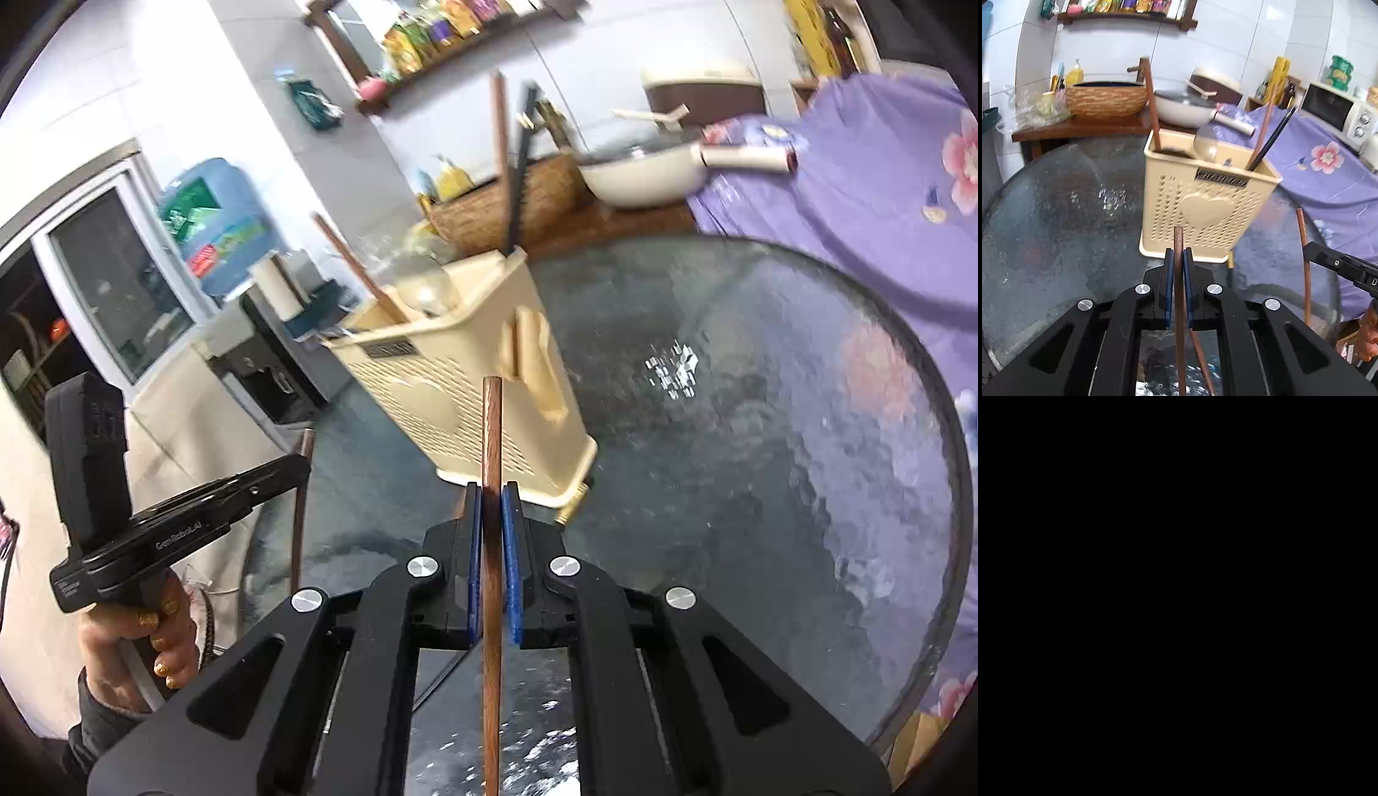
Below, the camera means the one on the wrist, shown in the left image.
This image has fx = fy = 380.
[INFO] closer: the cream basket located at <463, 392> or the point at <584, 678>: the point at <584, 678>
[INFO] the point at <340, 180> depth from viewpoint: 0.874 metres
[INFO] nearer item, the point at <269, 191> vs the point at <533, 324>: the point at <533, 324>
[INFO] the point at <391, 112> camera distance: 0.947 metres
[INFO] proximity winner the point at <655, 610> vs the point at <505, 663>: the point at <655, 610>
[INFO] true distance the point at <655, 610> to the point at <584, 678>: 0.026 metres
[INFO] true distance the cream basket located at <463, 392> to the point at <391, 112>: 1.231 metres
